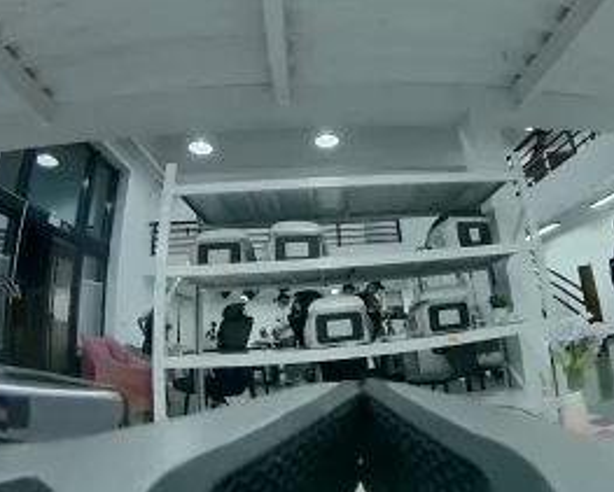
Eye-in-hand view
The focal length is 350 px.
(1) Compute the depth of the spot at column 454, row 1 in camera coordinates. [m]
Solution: 1.730
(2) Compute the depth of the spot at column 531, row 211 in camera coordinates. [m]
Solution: 1.687
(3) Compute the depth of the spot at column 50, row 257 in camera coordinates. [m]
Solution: 5.234
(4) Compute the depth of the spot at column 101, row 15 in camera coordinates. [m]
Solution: 1.793
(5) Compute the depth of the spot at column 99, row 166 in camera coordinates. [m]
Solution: 6.492
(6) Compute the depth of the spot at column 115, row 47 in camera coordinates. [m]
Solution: 2.063
